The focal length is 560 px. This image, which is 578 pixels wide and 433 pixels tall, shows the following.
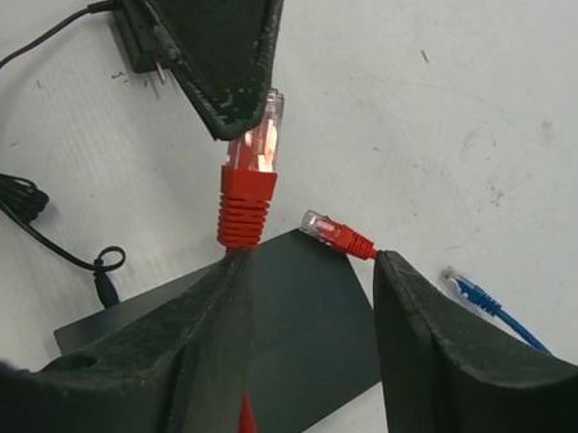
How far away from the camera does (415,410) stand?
0.086 metres

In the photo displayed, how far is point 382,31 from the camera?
43.1 cm

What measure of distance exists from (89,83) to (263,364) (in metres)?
0.191

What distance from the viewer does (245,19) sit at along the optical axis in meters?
0.130

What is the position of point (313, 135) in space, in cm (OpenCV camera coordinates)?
(1.7, -5.6, 37.9)

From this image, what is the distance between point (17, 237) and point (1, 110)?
0.072 m

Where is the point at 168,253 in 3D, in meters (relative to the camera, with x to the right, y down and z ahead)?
(-0.067, 0.020, 0.320)

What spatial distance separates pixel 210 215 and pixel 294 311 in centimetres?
7.7

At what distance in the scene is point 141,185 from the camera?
12.84 inches

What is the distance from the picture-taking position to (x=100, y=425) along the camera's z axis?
0.164 ft

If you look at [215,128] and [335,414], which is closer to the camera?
[215,128]

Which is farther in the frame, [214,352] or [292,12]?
[292,12]

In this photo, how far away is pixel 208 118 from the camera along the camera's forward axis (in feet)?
0.443

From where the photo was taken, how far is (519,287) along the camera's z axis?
0.405 m

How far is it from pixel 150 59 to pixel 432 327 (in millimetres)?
292

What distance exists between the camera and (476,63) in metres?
0.461

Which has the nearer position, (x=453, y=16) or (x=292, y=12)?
(x=292, y=12)

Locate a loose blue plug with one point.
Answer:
(470,296)
